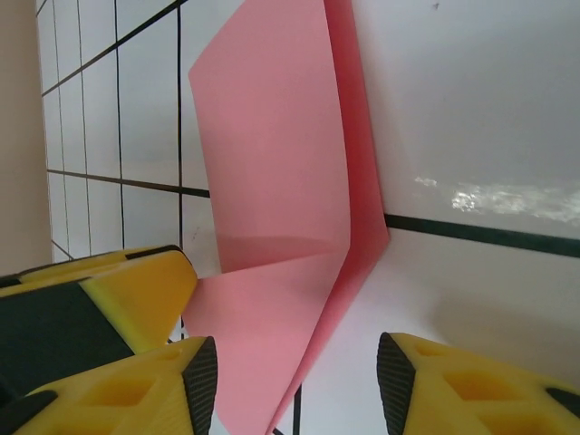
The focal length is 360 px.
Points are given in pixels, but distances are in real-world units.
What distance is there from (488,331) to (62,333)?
0.387ft

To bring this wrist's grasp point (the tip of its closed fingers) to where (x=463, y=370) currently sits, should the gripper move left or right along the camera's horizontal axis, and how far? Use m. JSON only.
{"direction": "right", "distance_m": 0.032}

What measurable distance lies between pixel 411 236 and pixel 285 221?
0.053 m

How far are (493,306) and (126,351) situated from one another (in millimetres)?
106

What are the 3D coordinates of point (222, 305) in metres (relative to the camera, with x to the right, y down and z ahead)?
(-0.031, 0.039, 0.165)

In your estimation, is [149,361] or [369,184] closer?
[149,361]

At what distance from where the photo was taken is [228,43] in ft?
0.519

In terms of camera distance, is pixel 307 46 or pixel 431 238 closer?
pixel 431 238

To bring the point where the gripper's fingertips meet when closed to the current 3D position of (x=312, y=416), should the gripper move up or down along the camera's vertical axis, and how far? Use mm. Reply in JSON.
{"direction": "down", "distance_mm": 42}

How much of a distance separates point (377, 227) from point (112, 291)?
8.4 cm

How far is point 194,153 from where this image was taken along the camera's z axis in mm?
190

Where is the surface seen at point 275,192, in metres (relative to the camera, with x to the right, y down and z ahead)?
(-0.005, -0.011, 0.143)

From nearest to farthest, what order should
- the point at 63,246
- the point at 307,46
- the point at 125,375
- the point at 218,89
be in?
the point at 125,375, the point at 307,46, the point at 218,89, the point at 63,246

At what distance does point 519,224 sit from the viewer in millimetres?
82

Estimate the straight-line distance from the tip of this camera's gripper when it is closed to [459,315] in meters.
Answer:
0.044

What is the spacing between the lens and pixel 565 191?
0.075 metres

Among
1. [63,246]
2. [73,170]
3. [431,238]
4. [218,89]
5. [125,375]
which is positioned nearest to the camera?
[125,375]

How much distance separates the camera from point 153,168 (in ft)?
0.753

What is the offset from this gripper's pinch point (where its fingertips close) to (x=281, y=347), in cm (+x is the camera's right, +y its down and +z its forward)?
(-0.5, 1.6, 5.1)

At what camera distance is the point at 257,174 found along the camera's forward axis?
151 millimetres

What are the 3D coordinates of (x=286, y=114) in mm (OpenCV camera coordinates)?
(-1, -40, 135)

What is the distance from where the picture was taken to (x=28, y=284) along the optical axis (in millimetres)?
127

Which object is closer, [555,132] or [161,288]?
[555,132]

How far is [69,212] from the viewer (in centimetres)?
41.8

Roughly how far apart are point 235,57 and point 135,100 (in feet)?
0.395

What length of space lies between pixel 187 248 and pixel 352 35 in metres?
0.143

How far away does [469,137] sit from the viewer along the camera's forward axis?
8.8 centimetres
